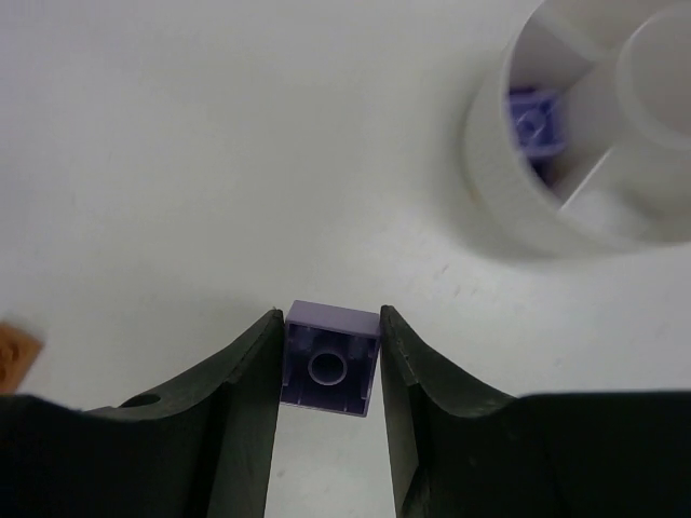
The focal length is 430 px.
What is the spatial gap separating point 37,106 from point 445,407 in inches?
14.36

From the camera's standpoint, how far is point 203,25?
0.312 meters

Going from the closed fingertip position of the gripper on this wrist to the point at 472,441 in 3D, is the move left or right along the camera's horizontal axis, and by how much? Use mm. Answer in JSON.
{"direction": "right", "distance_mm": 19}

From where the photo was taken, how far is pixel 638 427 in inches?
1.27

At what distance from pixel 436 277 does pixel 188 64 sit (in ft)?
0.779

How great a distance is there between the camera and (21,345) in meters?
0.286

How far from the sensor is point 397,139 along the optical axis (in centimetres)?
30.8

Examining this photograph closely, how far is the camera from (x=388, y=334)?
0.116m

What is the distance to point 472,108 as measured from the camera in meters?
0.285

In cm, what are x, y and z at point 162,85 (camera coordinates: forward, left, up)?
(30.7, 13.5, 12.8)

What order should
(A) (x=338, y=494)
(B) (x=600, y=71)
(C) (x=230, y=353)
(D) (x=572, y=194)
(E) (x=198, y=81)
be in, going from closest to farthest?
(C) (x=230, y=353) < (B) (x=600, y=71) < (D) (x=572, y=194) < (A) (x=338, y=494) < (E) (x=198, y=81)

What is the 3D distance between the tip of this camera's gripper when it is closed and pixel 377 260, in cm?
15.5

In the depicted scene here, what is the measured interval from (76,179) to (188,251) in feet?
0.317

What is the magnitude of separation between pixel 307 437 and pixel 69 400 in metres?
0.165

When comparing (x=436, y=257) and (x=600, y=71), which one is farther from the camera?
(x=436, y=257)

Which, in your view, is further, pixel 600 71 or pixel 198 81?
pixel 198 81

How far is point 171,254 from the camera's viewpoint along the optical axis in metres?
0.298

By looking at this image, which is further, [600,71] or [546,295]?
[546,295]

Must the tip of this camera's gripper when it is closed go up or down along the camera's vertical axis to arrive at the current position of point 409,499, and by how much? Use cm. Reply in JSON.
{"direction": "down", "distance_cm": 2.5}

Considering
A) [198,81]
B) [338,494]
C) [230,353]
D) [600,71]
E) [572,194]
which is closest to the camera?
[230,353]

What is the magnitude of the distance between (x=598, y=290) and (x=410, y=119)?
0.182 meters

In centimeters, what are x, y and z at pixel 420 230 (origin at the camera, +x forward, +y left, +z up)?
(30.3, -5.1, 2.2)

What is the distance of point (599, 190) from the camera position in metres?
0.272

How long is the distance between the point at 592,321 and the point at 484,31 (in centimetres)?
22.6

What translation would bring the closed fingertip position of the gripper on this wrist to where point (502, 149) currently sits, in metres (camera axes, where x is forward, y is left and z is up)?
(0.063, -0.082, 0.075)

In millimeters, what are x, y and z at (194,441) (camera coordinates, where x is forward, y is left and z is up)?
(60, 22, -26)

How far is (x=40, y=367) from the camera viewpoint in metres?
0.290
